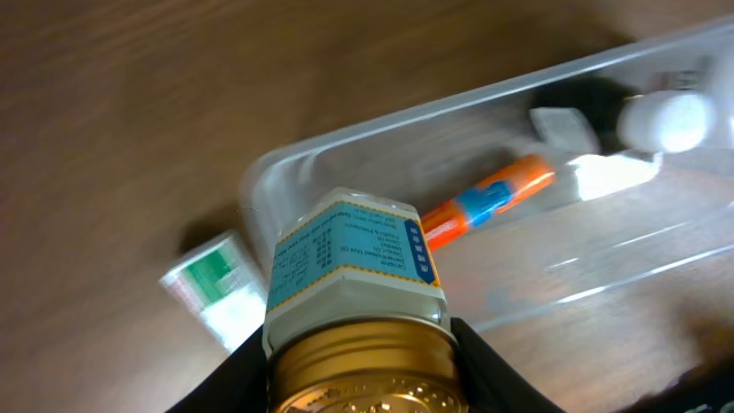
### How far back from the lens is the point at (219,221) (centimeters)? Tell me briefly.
28.4 centimeters, roughly.

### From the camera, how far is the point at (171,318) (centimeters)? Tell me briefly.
Estimated at 30.2 centimeters.

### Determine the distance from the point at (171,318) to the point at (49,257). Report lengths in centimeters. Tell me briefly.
approx 9.8 centimeters

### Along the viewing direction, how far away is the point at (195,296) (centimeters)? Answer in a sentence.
The depth is 26.5 centimeters.

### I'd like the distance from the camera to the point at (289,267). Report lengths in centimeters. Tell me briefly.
Estimated at 8.9 centimeters.

